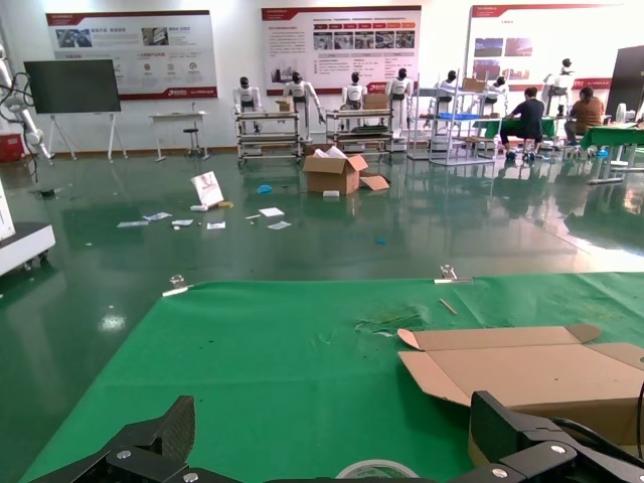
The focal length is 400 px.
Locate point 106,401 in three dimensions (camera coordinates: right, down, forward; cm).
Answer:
(-26.6, 20.3, 48.9)

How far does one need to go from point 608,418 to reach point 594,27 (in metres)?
6.88

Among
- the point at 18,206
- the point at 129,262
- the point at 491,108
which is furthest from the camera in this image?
the point at 491,108

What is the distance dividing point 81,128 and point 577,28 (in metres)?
7.28

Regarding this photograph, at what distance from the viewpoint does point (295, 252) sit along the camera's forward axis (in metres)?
2.83

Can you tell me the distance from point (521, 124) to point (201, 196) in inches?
166.16

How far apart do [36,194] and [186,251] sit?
2.62 meters

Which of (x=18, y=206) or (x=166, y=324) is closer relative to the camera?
(x=166, y=324)

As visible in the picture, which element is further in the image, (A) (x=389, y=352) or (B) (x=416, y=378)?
(A) (x=389, y=352)

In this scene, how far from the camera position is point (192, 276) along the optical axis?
2.53m

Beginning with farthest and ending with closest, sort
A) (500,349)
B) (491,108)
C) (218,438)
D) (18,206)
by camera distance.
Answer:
(491,108)
(18,206)
(500,349)
(218,438)

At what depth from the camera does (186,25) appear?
539.9cm

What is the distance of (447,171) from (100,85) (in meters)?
4.97

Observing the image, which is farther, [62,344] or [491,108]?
[491,108]

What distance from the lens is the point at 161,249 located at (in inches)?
114.48

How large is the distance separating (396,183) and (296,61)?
8.405 ft

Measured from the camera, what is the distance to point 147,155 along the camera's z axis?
6145 mm

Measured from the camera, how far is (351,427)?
17.52 inches

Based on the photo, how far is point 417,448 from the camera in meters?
0.41

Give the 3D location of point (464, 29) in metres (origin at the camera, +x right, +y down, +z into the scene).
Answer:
(2.113, -3.056, 5.696)

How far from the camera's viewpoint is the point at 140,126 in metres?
5.92

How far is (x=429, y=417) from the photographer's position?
453mm

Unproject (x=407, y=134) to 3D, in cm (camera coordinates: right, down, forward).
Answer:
(128.0, -153.4, 575.2)
